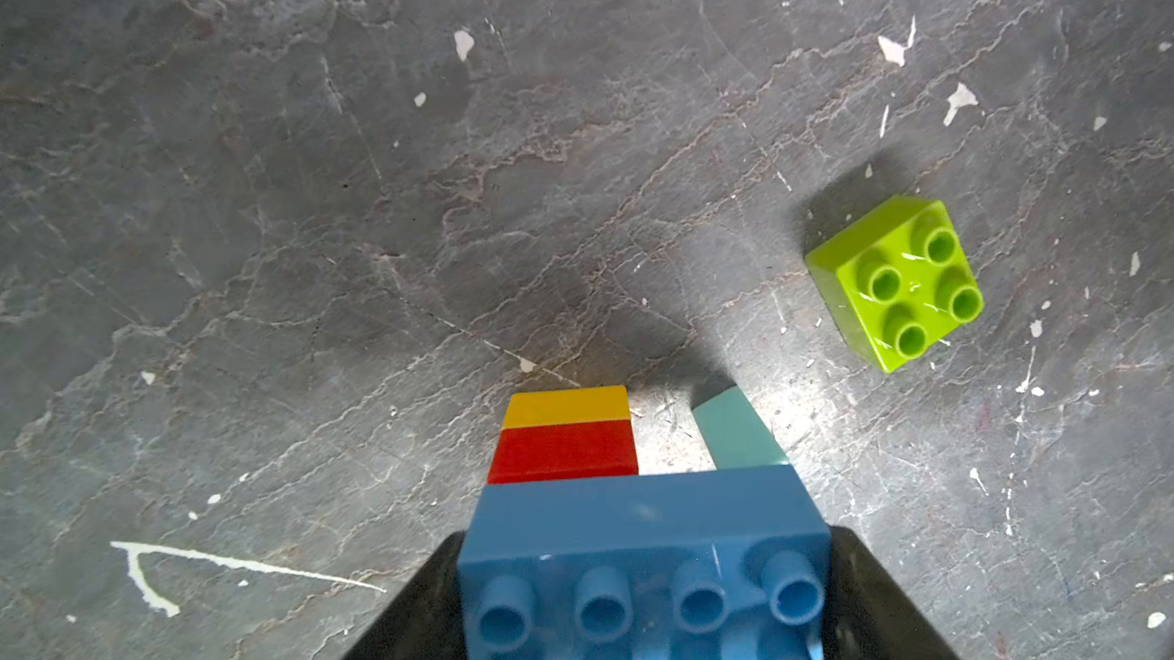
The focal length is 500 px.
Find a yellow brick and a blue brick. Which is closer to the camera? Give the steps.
Yellow brick: at (573, 405), depth ≈ 12.2 cm
Blue brick: at (677, 545), depth ≈ 7.8 cm
Comparison: 7.8 < 12.2
Closer: blue brick
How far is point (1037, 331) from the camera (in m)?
0.155
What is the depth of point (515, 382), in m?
0.135
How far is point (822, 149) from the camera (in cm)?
13.4
